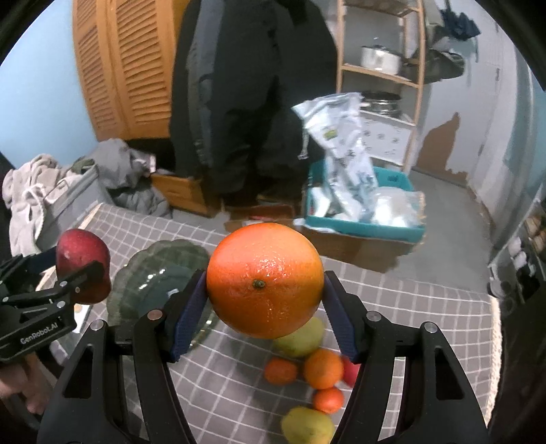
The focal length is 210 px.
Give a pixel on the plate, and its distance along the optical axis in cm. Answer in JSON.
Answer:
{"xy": [154, 273], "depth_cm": 39.1}

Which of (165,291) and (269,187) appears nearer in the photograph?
(165,291)

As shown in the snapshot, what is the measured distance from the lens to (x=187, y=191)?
0.909m

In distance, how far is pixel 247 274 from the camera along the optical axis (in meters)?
0.091

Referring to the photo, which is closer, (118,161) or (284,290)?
(284,290)

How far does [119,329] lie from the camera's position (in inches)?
2.43

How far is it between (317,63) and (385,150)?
1.209 feet

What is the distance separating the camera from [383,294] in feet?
1.060

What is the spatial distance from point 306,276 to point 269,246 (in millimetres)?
22

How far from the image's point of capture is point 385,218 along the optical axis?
49.9 cm

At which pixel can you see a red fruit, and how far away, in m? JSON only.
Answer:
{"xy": [350, 372], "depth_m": 0.215}

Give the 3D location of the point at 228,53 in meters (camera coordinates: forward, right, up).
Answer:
(0.402, -0.090, 0.423)

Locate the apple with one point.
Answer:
(82, 247)

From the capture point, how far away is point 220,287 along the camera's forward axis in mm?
95

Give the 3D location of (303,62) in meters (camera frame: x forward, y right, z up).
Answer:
(0.441, 0.105, 0.425)

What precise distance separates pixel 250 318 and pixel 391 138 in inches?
28.76

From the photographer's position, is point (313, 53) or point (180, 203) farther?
point (180, 203)

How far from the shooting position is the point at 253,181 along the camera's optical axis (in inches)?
36.14

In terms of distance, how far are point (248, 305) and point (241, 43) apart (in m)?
0.572

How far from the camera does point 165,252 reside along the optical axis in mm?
420
